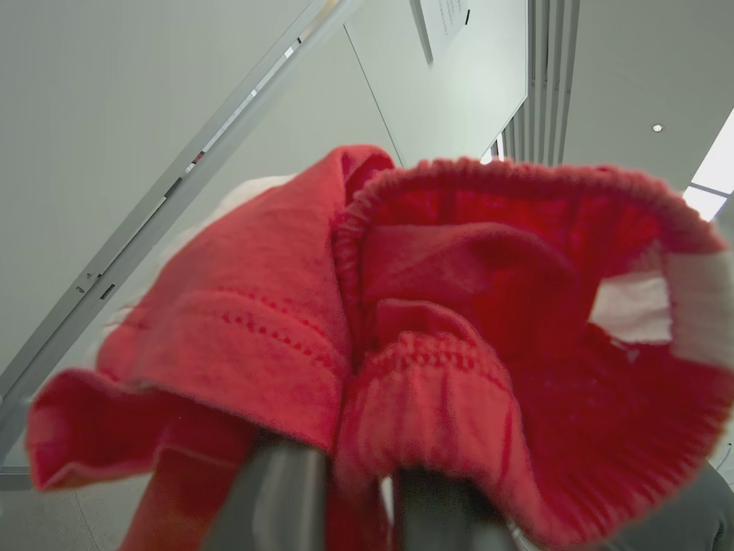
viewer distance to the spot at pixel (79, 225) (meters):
0.59
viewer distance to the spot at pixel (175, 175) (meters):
0.69
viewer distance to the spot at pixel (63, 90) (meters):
0.49
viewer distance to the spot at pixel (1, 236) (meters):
0.51
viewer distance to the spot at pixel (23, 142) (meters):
0.48
